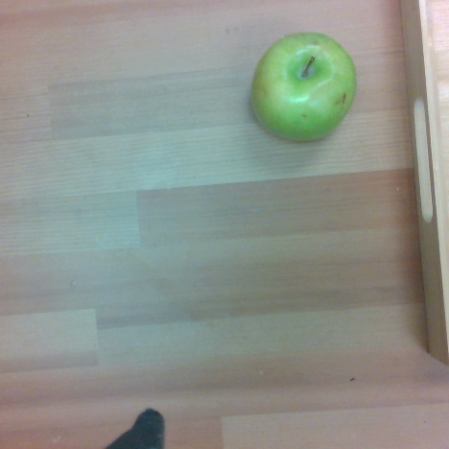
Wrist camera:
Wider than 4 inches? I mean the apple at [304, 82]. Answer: No
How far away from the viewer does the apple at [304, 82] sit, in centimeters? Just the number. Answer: 38.4
